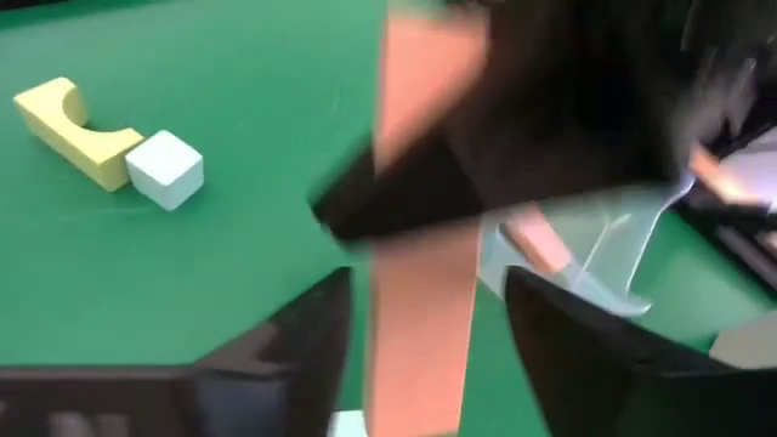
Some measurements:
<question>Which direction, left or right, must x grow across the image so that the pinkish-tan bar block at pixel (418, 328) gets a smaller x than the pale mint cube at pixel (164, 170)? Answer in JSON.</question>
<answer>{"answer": "left"}</answer>
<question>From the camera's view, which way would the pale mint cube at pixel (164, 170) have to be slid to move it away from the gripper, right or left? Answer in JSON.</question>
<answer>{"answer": "left"}</answer>
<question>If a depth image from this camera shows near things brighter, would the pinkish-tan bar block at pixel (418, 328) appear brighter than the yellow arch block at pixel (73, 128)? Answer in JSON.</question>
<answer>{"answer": "yes"}</answer>
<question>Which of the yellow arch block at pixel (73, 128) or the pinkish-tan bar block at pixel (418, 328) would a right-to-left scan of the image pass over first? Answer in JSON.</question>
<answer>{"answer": "the pinkish-tan bar block"}</answer>
